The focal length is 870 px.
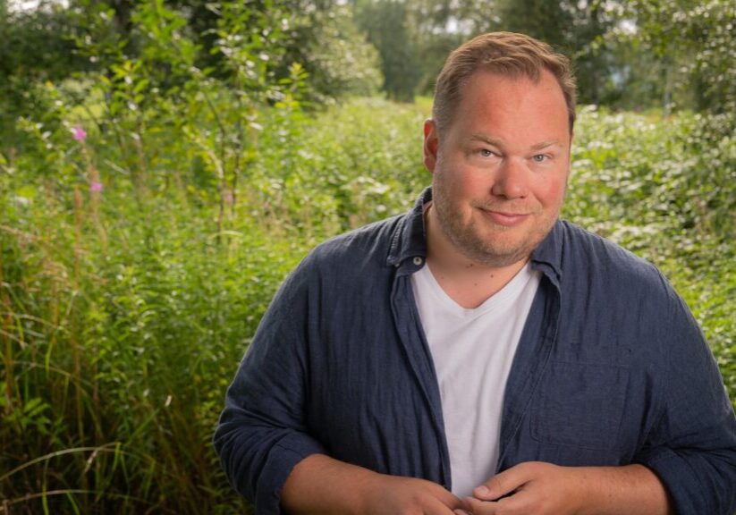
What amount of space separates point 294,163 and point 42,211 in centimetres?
189

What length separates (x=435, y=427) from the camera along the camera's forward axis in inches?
64.5

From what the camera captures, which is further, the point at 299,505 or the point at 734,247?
the point at 734,247

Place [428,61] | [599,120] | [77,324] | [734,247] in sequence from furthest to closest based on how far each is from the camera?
[428,61] → [599,120] → [734,247] → [77,324]

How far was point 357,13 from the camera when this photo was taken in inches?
2349

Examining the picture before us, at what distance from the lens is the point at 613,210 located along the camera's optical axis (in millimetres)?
6098

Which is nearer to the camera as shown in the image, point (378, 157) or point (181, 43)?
point (181, 43)

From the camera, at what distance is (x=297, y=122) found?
20.2 feet

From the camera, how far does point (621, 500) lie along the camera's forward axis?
1646 mm

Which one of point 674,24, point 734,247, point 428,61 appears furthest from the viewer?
point 428,61

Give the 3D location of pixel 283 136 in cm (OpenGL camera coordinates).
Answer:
(-57, 83, -596)

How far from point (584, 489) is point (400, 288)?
0.51 m

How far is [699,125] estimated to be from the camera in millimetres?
6902

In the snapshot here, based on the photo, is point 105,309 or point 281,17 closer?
point 105,309

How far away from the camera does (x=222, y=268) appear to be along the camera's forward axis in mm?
3734

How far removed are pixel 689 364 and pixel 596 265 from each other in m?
0.26

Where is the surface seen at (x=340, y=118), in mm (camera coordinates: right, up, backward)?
(-445, 2232, -13992)

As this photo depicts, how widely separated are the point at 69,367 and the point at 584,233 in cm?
253

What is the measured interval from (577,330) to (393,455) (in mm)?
425

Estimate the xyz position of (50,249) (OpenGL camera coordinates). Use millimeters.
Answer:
(-1400, 37, -3846)

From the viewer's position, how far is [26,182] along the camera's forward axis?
19.9 feet

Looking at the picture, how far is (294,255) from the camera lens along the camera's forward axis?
13.2ft

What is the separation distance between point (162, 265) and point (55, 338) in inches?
20.9
